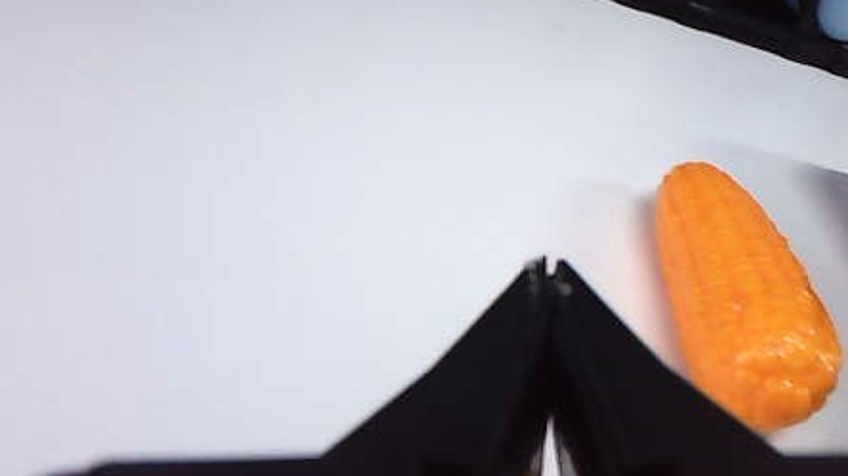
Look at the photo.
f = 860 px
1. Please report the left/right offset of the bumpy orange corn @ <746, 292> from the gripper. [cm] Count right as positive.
6.7
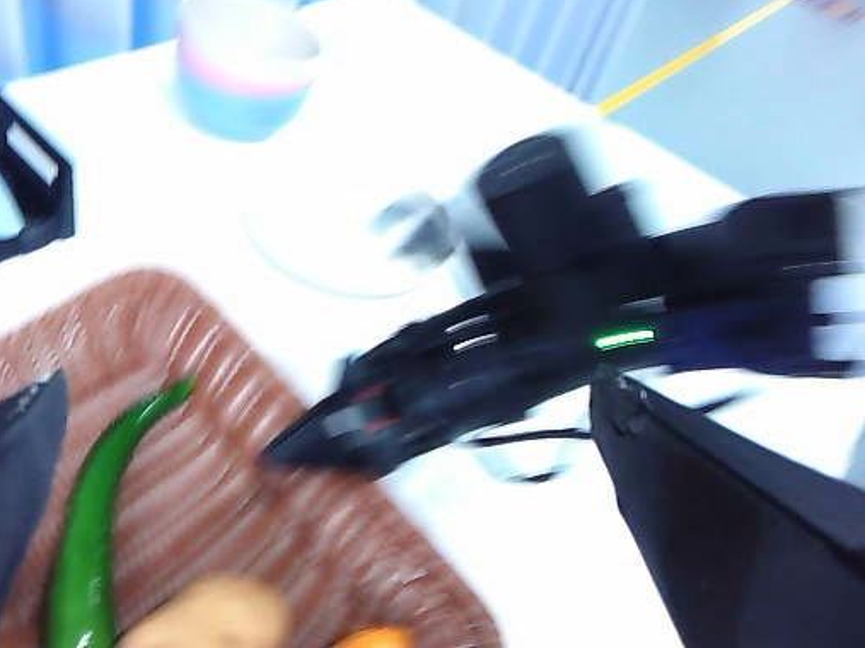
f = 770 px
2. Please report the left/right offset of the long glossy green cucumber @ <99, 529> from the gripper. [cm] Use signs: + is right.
-2.4
